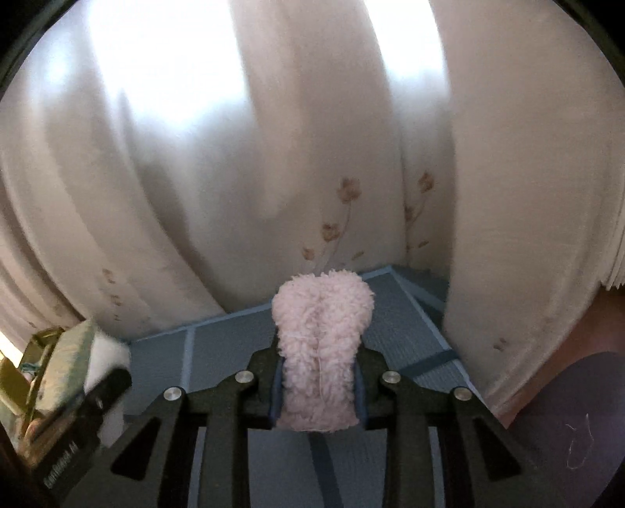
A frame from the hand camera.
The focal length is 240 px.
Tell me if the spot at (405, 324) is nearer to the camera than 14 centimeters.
no
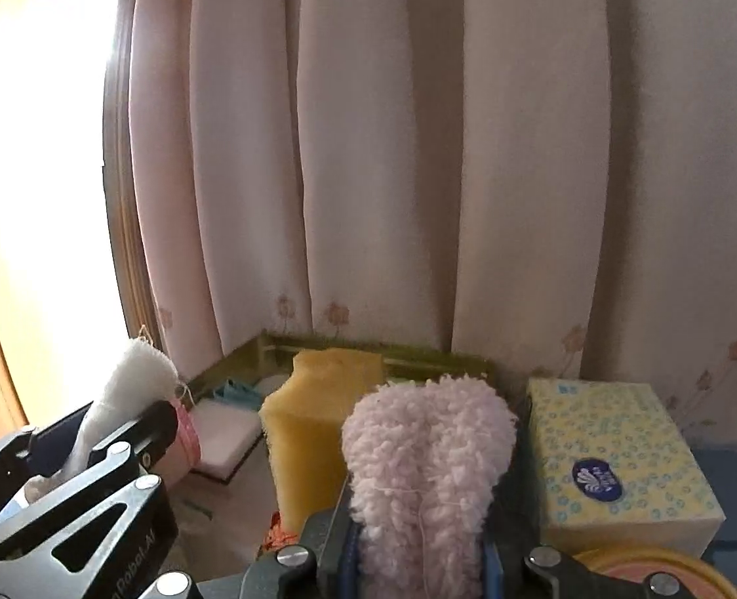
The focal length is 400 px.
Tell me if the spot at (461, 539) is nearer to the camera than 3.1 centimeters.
no
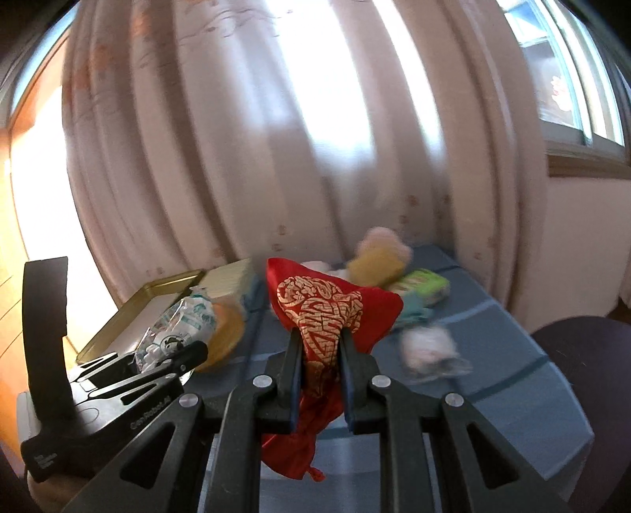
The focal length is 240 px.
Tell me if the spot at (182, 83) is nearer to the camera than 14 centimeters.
no
